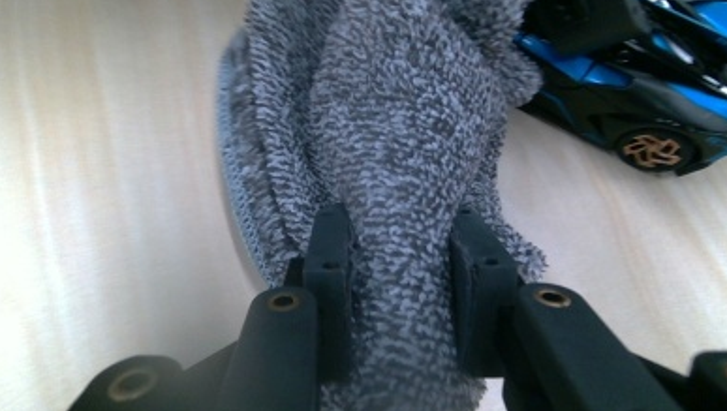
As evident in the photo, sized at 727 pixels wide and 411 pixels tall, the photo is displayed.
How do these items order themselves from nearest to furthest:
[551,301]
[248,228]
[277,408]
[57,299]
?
[277,408]
[551,301]
[248,228]
[57,299]

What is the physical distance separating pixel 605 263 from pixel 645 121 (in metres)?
0.049

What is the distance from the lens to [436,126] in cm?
9.0

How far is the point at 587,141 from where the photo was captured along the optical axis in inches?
6.16

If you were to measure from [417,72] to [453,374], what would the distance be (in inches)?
2.51

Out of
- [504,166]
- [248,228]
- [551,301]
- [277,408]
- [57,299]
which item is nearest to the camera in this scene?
[277,408]

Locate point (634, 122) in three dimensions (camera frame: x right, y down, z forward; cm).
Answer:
(9.1, -2.8, 13.8)

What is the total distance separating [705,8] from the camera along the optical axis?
0.146 metres

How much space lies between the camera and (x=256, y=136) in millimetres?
107

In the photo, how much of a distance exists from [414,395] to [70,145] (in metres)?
0.143

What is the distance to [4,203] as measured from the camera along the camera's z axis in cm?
13.2

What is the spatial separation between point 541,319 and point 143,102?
150mm

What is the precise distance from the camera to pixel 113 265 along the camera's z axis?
0.418 ft

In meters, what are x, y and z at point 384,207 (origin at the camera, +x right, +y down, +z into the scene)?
(0.004, 0.000, 0.084)

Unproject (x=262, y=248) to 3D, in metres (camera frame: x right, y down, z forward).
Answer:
(-0.024, 0.010, 0.097)

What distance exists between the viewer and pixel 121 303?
0.405 feet

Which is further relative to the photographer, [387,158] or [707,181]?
[707,181]

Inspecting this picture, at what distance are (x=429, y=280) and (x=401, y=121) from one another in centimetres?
3.5

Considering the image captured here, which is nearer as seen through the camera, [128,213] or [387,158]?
[387,158]

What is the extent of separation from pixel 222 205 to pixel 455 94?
8.5 cm

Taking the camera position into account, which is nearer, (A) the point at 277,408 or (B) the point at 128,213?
(A) the point at 277,408

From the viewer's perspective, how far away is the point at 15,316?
0.120 m

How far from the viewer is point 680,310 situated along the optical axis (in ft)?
0.443
